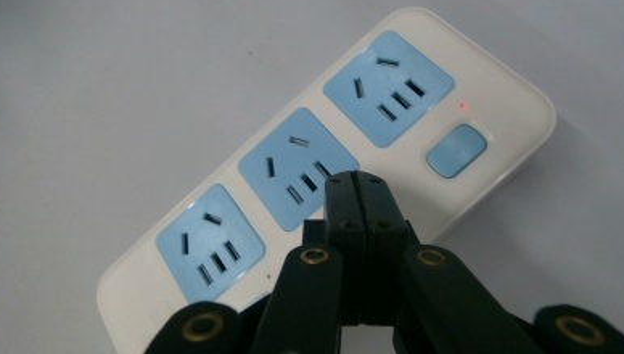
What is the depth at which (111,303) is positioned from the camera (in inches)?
5.16

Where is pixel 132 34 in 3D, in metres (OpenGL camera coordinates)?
(-0.108, 0.086, -0.210)

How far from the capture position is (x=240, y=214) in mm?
124

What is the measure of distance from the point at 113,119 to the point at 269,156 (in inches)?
4.76

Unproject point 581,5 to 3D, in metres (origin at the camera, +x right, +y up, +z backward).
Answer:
(0.107, 0.068, -0.135)

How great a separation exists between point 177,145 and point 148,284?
7.4 centimetres

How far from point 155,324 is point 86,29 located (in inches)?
7.90

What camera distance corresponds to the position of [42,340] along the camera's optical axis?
0.172 meters

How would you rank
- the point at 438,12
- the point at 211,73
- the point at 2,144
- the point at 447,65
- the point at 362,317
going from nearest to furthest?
the point at 362,317, the point at 447,65, the point at 438,12, the point at 211,73, the point at 2,144

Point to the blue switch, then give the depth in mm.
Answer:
(457, 150), 109 mm

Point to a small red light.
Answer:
[462, 107]

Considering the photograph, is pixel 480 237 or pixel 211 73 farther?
pixel 211 73

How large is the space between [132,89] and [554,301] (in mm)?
220

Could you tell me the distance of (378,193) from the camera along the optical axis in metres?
0.084

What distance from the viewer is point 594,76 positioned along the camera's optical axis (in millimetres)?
128

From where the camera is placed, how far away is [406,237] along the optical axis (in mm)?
72

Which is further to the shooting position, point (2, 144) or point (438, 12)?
point (2, 144)

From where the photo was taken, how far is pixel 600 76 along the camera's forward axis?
0.127m

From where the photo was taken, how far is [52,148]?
8.09 inches
